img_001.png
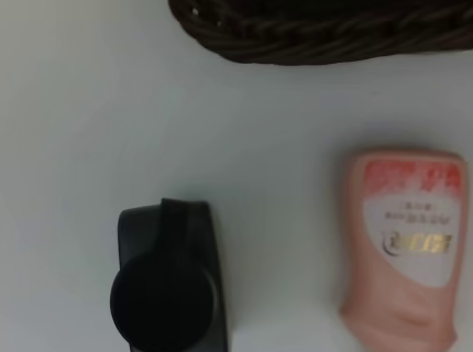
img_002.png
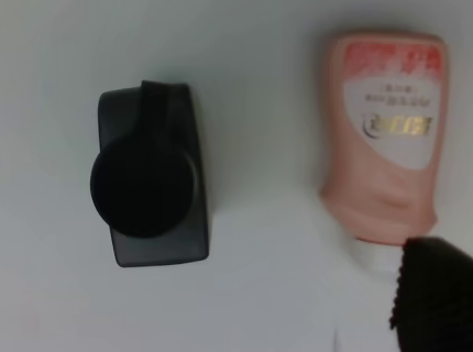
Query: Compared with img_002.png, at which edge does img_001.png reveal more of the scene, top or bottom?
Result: top
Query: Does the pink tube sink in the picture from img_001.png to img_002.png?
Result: no
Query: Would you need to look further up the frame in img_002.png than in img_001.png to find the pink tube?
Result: yes
